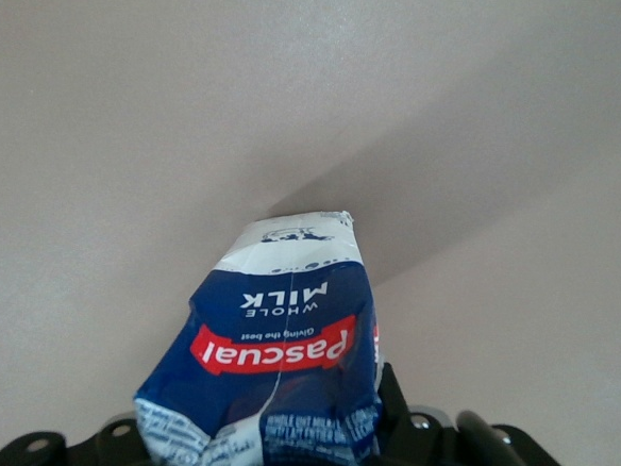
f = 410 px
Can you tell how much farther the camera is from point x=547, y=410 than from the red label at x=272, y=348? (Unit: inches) 8.5 in
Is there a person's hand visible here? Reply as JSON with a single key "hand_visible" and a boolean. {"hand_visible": false}
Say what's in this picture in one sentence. A crumpled blue and white Pascual whole milk package appears upside down between black gripper parts, against a plain greyish surface.
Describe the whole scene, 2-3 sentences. A crumpled blue and white package with a red Pascual banner and the words Whole Milk sits at the bottom centre, with its print upside down. Black gripper parts with visible screws or holes are on either side of it. The background is a plain, pale greyish surface with a soft shadow stretching to the upper right.
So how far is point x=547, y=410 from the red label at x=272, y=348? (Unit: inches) 12.7 in
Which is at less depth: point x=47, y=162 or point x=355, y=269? point x=355, y=269
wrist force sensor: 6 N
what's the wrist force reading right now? The wrist force sensor reads 6 N.
